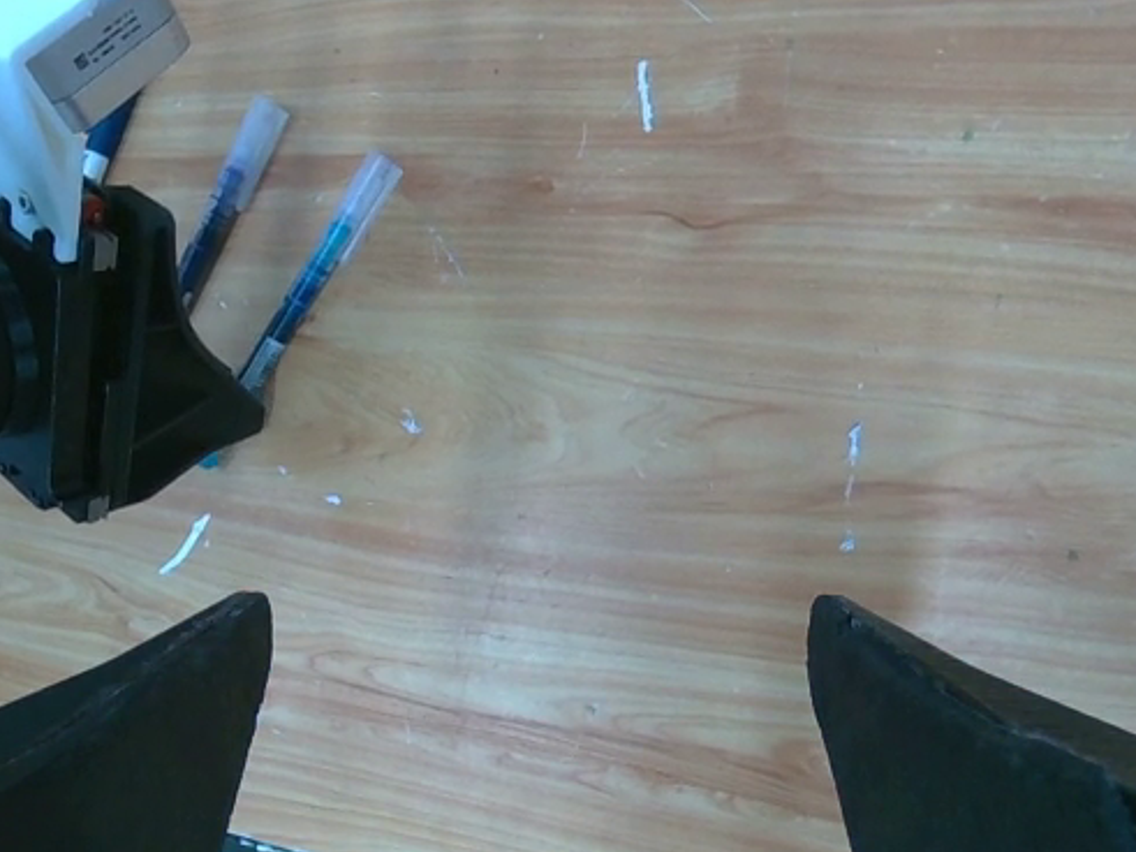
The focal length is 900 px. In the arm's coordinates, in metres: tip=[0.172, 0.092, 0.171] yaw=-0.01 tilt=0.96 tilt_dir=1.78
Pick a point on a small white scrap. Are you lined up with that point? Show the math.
Small white scrap: at (197, 526)
Spot straight below the gripper: (667, 581)
Offset right in the picture ≈ -0.192 m
Offset up in the picture ≈ 0.020 m
Picture right, in the arm's axes = (cos(yaw), sin(yaw)) = (cos(-0.01), sin(-0.01)) = (1.000, -0.010)
Picture up, in the arm's axes = (-sin(yaw), cos(yaw)) = (0.010, 1.000)
Move = offset right × picture right + offset up × picture up = -0.192 × (1.000, -0.010) + 0.020 × (0.010, 1.000) = (-0.192, 0.022) m
Target = tip + move = (0.172, 0.092) + (-0.192, 0.022) = (-0.020, 0.114) m
Length of the move = √((-0.192)² + 0.022²) = 0.193 m
Lined up (within 0.02 m)? 0.193 ≥ 0.02, so no
